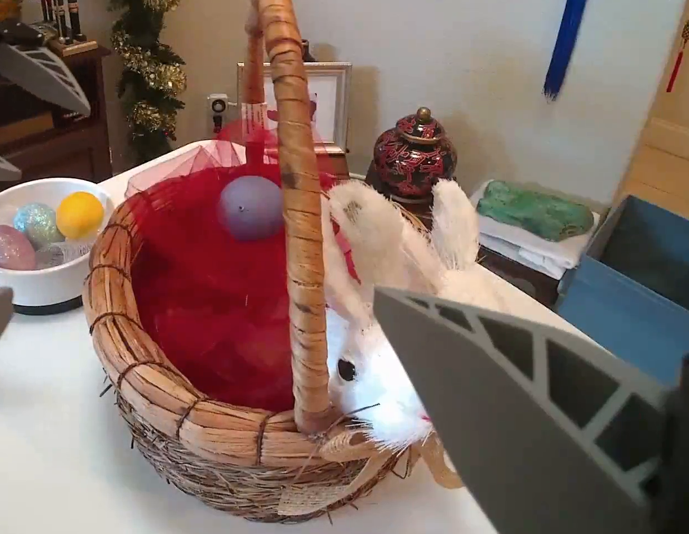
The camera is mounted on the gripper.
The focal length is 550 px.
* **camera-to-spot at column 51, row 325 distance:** 0.41 metres
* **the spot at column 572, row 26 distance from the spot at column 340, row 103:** 0.62 metres
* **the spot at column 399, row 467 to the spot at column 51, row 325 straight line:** 0.28 metres
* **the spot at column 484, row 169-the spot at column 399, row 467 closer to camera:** The spot at column 399, row 467
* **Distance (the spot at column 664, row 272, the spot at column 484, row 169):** 0.55 metres
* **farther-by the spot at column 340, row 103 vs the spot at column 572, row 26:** 0.22 metres
